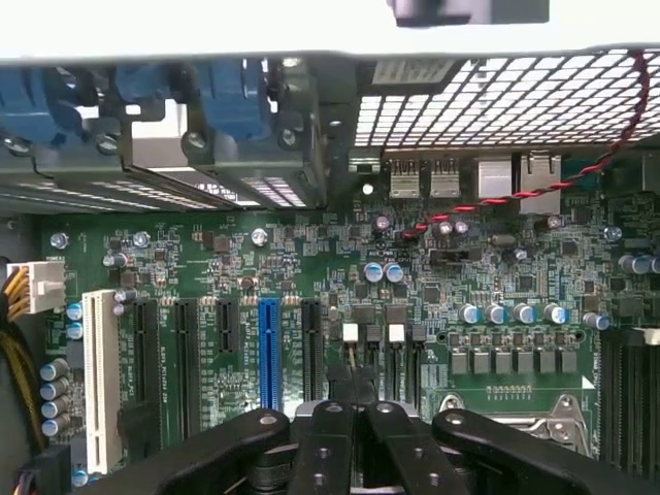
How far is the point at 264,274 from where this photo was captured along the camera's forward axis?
0.656ft

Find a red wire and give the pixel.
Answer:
(499, 201)

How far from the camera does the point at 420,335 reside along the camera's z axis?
0.18 meters

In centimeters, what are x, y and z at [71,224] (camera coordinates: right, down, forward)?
(-13.0, -1.4, 20.3)

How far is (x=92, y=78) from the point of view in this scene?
8.4 cm

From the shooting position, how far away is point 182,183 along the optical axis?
115 mm

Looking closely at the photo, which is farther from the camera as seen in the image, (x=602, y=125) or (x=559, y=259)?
(x=559, y=259)

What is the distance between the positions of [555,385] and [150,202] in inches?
8.07

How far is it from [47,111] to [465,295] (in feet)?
0.58

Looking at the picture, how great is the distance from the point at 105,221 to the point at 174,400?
0.317 ft

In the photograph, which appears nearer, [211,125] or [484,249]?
[211,125]

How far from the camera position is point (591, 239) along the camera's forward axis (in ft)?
0.65

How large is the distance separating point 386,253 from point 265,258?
5.9cm

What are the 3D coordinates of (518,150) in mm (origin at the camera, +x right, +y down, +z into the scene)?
(76, -41, 163)

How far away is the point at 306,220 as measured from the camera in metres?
0.20

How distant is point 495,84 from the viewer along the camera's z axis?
0.10 m

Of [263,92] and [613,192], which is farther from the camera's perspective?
[613,192]

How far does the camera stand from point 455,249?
7.30 inches
